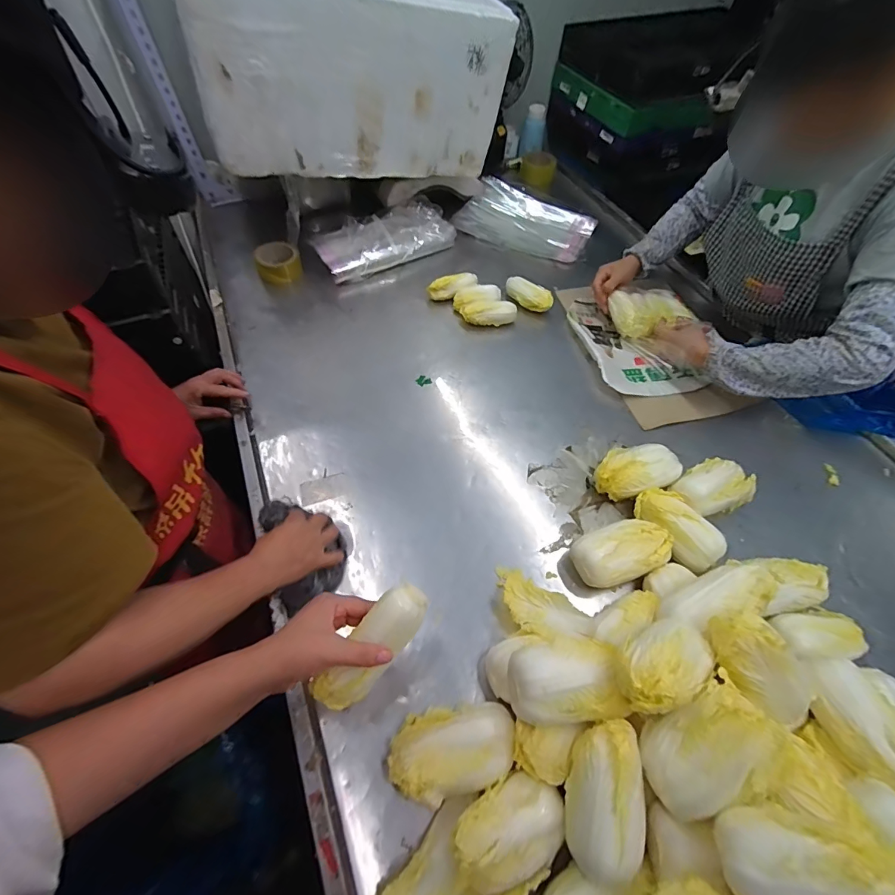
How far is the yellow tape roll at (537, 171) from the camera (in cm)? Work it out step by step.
Edge pixels: (540, 150), (540, 191)
Real span ≈ 12.5 cm
Span in pixels = 191 - 150 = 41 px
Focal length ≈ 430 px
Distance from the camera = focal length * real span / span in pixels = 430 * 12.5 / 41 = 131.1 cm
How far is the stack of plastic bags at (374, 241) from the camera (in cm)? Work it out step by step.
Edge pixels: (322, 263), (446, 219)
Real span ≈ 32.3 cm
Span in pixels = sqrt((446 - 322)^2 + (263 - 219)^2) = 132 px
Distance from the camera = focal length * real span / span in pixels = 430 * 32.3 / 132 = 105.2 cm
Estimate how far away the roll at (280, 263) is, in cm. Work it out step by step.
Edge pixels: (254, 263), (301, 263)
Real span ≈ 10.9 cm
Span in pixels = 301 - 254 = 47 px
Distance from the camera = focal length * real span / span in pixels = 430 * 10.9 / 47 = 99.7 cm
